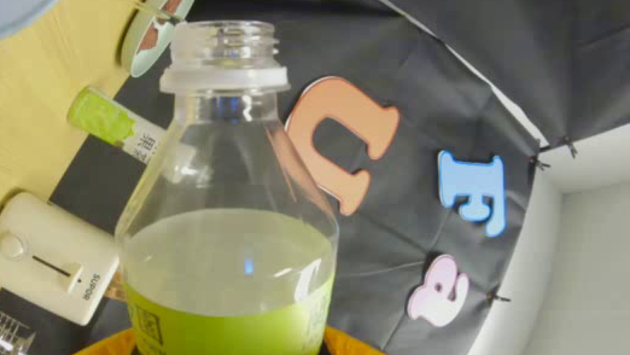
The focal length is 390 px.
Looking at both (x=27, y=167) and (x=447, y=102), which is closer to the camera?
(x=27, y=167)

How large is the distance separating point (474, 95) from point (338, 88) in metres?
0.553

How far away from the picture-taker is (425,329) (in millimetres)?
1076

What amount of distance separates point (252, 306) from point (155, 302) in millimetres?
24

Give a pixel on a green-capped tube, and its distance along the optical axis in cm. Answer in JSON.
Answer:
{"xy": [114, 123], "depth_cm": 43.8}

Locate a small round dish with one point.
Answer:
(161, 22)

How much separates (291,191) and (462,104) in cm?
120.1

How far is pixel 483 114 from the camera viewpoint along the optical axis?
4.008ft

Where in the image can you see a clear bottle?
(227, 261)

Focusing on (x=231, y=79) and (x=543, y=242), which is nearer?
(x=231, y=79)

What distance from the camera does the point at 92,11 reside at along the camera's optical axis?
1.177 feet

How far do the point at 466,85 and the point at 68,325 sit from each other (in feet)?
4.299

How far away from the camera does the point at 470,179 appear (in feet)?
3.842

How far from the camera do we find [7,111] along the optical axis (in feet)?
1.024

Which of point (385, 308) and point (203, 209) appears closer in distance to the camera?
point (203, 209)

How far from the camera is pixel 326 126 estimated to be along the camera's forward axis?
0.901m

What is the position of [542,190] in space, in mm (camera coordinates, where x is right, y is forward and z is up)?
(1049, 1540, -67)

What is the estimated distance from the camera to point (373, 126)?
97.1 centimetres

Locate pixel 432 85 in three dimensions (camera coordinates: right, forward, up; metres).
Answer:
(0.357, 1.085, 0.305)

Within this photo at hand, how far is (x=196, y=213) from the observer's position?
86 millimetres
